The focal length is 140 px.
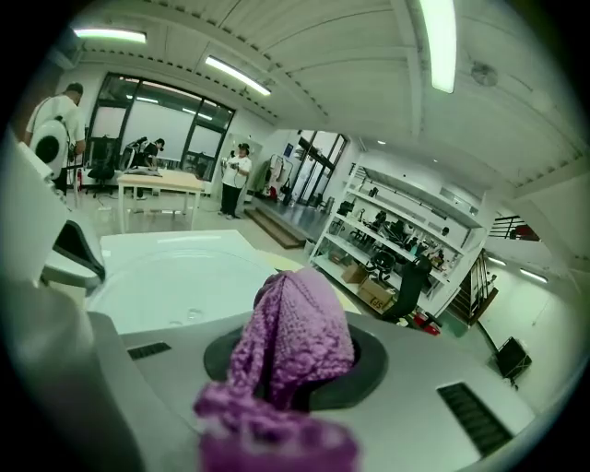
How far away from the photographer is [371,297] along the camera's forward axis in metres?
1.639

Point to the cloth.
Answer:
(276, 433)

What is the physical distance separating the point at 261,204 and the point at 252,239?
2.024m

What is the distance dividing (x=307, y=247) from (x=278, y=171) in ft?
9.529

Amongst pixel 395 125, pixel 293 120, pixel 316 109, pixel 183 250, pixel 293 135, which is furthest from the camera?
pixel 293 135

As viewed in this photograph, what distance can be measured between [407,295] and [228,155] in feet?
14.001

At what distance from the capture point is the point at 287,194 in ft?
16.696

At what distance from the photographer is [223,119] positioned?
275.3 cm

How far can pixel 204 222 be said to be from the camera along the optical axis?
2.258 metres

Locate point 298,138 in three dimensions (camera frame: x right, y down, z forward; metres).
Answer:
(-0.018, -3.534, 4.327)

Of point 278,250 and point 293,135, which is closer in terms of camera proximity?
point 278,250

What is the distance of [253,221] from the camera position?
10.436ft

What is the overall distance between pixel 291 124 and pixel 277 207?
8.173ft

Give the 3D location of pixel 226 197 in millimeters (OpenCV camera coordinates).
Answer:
(-1561, -869, 2738)

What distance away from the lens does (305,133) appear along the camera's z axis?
460.9cm

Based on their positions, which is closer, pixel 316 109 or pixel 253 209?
pixel 316 109

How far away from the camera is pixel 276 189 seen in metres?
4.669

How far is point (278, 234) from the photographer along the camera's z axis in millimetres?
2814
